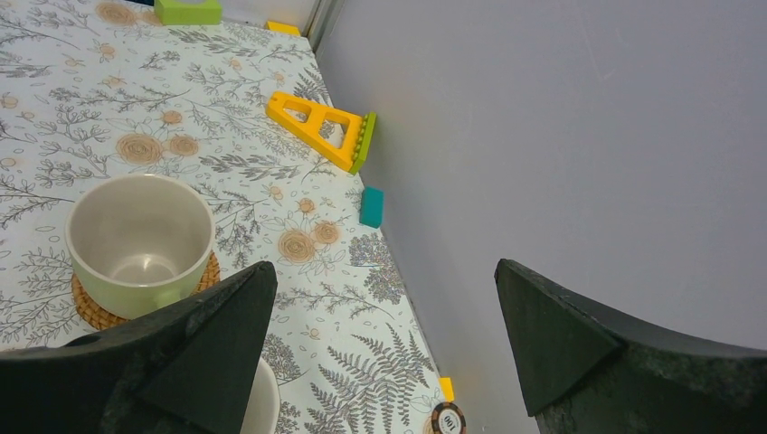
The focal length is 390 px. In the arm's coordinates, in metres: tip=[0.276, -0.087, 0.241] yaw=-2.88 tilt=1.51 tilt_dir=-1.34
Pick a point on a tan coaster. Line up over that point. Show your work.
Tan coaster: at (97, 316)
Going straight down, the gripper lands at: (255, 394)
Gap right in the picture ≈ -0.128 m
Gap up in the picture ≈ 0.039 m
Picture right, in the arm's axes = (cos(yaw), sin(yaw)) = (cos(-2.88), sin(-2.88)) = (-0.966, -0.259)
Picture up, in the arm's axes = (-sin(yaw), cos(yaw)) = (0.259, -0.966)
Move = gap right × picture right + gap up × picture up = -0.128 × (-0.966, -0.259) + 0.039 × (0.259, -0.966) = (0.134, -0.005) m
New position = tip + move = (0.276, -0.087) + (0.134, -0.005) = (0.410, -0.092) m
Distance to move = √(0.134² + (-0.005)²) = 0.134 m
Already lined up (within 0.02 m)? 0.134 ≥ 0.02, so no
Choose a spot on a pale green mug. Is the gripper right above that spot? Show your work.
Pale green mug: at (139, 231)
Going straight down, the gripper lands at: (255, 394)
Gap right in the picture ≈ -0.116 m
Gap up in the picture ≈ 0.091 m
Picture right, in the arm's axes = (cos(yaw), sin(yaw)) = (cos(-2.88), sin(-2.88)) = (-0.966, -0.259)
Picture up, in the arm's axes = (-sin(yaw), cos(yaw)) = (0.259, -0.966)
Move = gap right × picture right + gap up × picture up = -0.116 × (-0.966, -0.259) + 0.091 × (0.259, -0.966) = (0.136, -0.058) m
New position = tip + move = (0.276, -0.087) + (0.136, -0.058) = (0.412, -0.145) m
Distance to move = √(0.136² + (-0.058)²) = 0.148 m
Lined up (within 0.02 m)? 0.148 ≥ 0.02, so no
